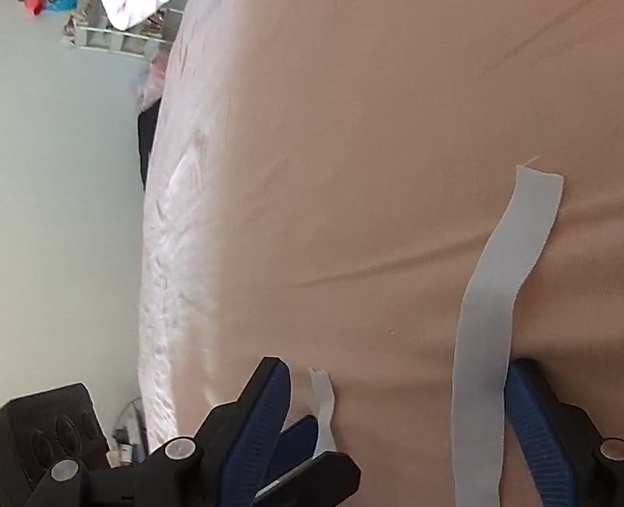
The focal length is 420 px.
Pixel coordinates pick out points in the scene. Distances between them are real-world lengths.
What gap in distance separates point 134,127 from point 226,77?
2024 millimetres

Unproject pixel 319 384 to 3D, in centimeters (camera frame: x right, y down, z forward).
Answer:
(0.2, 5.9, 18.7)

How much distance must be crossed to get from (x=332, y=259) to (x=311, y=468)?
89 mm

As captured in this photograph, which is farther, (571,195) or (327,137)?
(327,137)

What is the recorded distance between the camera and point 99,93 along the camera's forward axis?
2109 mm

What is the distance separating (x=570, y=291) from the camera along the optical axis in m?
0.09

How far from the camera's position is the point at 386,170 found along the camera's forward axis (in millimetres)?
157

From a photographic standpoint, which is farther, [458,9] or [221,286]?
[221,286]

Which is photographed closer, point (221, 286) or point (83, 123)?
point (221, 286)

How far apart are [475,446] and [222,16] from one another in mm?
624

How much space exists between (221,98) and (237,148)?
0.12 m

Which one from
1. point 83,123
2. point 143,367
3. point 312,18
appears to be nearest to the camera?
point 312,18

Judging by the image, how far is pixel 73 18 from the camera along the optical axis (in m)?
1.95

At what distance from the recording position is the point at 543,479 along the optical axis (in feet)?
0.23

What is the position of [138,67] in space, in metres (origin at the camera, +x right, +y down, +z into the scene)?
(-1.088, -1.083, 2.237)

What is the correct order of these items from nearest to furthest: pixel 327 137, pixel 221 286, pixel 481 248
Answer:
1. pixel 481 248
2. pixel 327 137
3. pixel 221 286

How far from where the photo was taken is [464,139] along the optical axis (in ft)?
0.40

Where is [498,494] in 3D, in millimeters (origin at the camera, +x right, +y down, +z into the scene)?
(48, 68, 96)

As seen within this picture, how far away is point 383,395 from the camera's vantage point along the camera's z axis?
0.480 feet

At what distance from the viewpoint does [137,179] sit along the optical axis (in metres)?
2.13

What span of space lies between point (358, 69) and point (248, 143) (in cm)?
15.6

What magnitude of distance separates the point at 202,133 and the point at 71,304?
1728mm

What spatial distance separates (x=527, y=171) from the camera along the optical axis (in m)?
0.10
